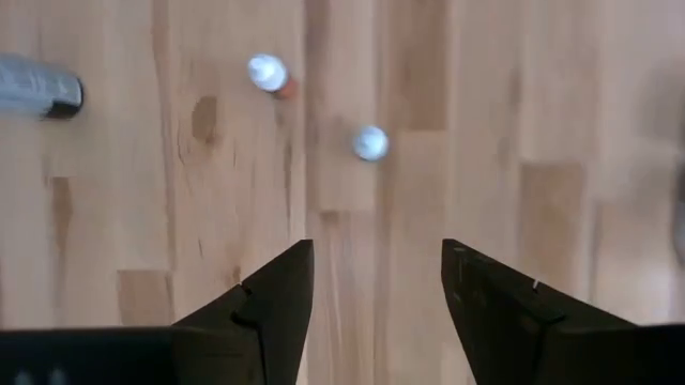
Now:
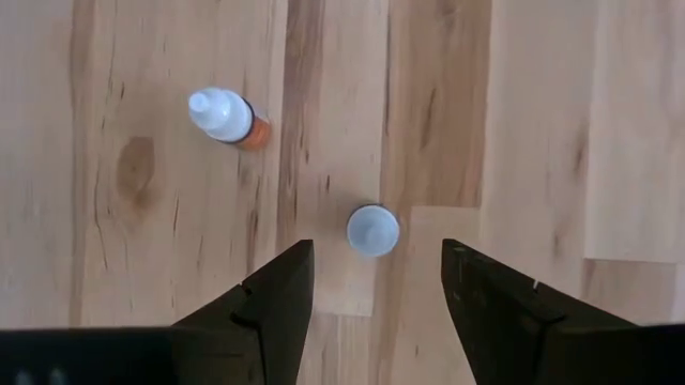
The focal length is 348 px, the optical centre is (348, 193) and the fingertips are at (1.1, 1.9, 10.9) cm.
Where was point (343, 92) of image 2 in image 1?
[346, 54]
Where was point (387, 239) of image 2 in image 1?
[383, 146]
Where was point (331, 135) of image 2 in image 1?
[339, 85]
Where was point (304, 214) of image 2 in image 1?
[324, 142]
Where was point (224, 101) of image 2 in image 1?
[271, 61]
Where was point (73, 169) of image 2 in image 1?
[161, 122]
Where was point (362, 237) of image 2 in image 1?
[363, 143]
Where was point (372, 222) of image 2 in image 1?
[369, 133]
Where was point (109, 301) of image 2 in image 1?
[193, 215]
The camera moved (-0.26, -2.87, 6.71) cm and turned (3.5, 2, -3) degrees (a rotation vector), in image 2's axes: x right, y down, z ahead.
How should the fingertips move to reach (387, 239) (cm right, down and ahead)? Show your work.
Match in image 1: (383, 146)
Lens distortion: small
With the camera's turn undone = (383, 146) rotated by (-3.5, -2, 3) degrees = (372, 169)
Disparity in y = 169 − 239 = -70 px
Pixels from centre = 169 − 193 = -24 px
Depth = (focal length × move down − pixels from centre × move ahead) / disparity = (348 × (-2.87) − (-24) × 6.71) / (-70) = (-998.76 − (-161.04)) / (-70) = -837.72 / (-70) = 12.0 cm
Right of the camera = (x − centre x) × depth / focal length = (387 − 348) × 12.0 / 348 = 1.3 cm
Down from the camera = (y − centre y) × depth / focal length = (239 − 193) × 12.0 / 348 = 1.6 cm
From the fingertips = (right, down, depth) − fingertips = (1.3, 1.6, 12.0) − (1.1, 1.9, 10.9) = (0.2, -0.3, 1.1) cm
Between the fingers? maybe
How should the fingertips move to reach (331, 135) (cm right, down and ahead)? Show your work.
Match in image 1: (339, 85)
Lens distortion: small
With the camera's turn undone = (339, 85) rotated by (-3.5, -2, 3) degrees = (332, 107)
Disparity in y = 107 − 135 = -28 px
Pixels from centre = 107 − 193 = -86 px
Depth = (focal length × move down − pixels from centre × move ahead) / disparity = (348 × (-2.87) − (-86) × 6.71) / (-28) = (-998.76 − (-577.06)) / (-28) = -421.7 / (-28) = 15.1 cm
Right of the camera = (x − centre x) × depth / focal length = (331 − 348) × 15.1 / 348 = -0.7 cm
Down from the camera = (y − centre y) × depth / focal length = (135 − 193) × 15.1 / 348 = -2.5 cm
From the fingertips = (right, down, depth) − fingertips = (-0.7, -2.5, 15.1) − (1.1, 1.9, 10.9) = (-1.8, -4.4, 4.2) cm
Between the fingers? no
